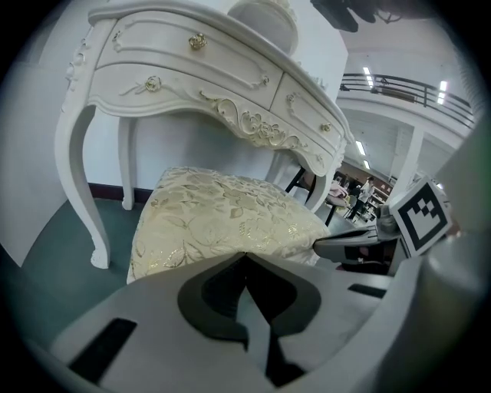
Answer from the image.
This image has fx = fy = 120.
Between point (281, 104) and point (223, 141), the object deeper in the scene is point (223, 141).
The z-distance from the camera to point (309, 244) is 163 mm.
Measured from the camera, point (320, 108) is 268 mm away.
From where the picture was taken, point (307, 150) is about 335 mm away.
Measured from the camera, point (284, 132) is 282 mm away.
Along the camera's viewing axis, point (307, 121) is 282 mm out.
Measured point to point, point (284, 132) and point (281, 104) are 75 mm apart.
